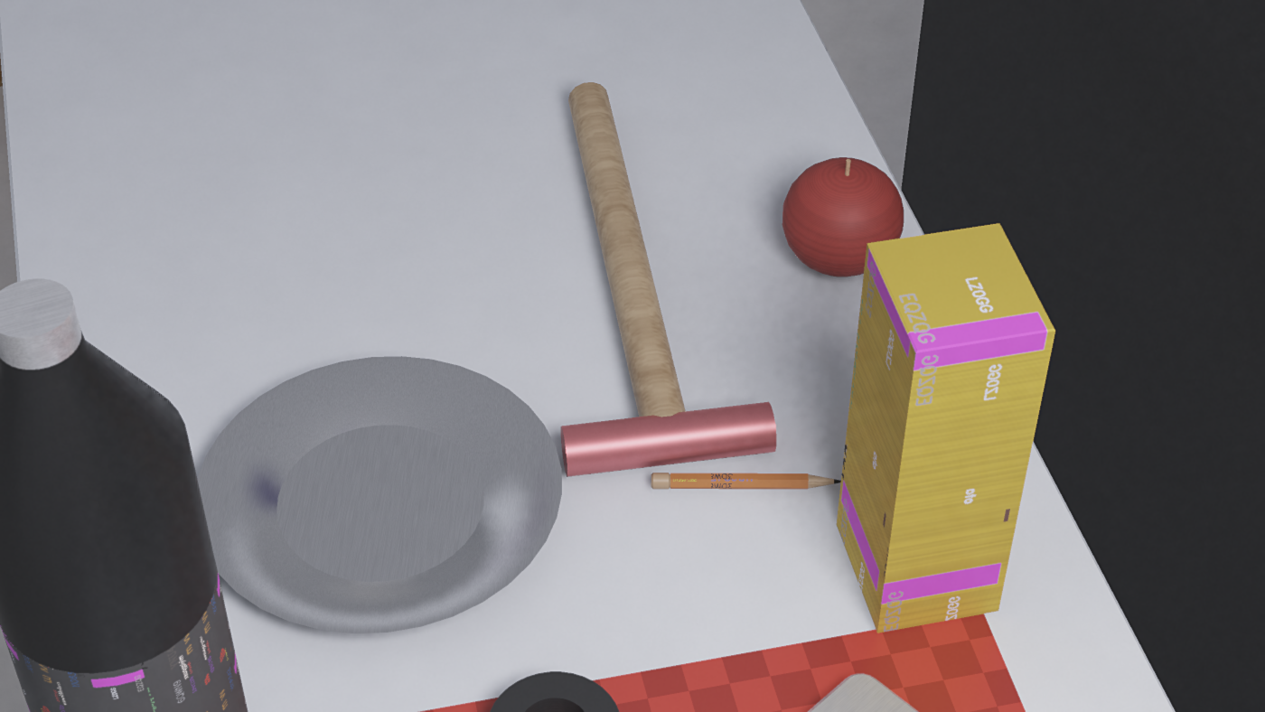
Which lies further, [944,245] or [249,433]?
[249,433]

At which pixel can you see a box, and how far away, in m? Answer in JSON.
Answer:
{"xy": [940, 423], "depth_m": 0.932}

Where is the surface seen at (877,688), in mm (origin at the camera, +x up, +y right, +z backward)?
(-156, 115, -997)

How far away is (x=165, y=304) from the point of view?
3.929 ft

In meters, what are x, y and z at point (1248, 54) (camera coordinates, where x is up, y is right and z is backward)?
(0.173, 0.354, -1.216)

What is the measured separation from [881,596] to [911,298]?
0.171 m

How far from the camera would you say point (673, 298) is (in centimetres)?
120.2

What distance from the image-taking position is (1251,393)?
50.63 inches

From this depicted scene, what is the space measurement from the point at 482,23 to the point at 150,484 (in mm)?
663

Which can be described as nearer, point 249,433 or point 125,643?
point 125,643

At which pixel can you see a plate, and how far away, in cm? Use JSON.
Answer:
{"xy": [379, 494], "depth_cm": 109.3}

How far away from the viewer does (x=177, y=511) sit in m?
0.801

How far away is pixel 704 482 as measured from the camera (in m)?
1.096

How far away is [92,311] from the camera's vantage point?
119.4 centimetres

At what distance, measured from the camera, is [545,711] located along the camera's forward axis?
99.1 centimetres

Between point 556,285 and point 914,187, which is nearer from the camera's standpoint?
point 556,285

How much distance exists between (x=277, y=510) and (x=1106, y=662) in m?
0.421

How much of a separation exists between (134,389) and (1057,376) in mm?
949

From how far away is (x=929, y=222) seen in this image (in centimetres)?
181.8
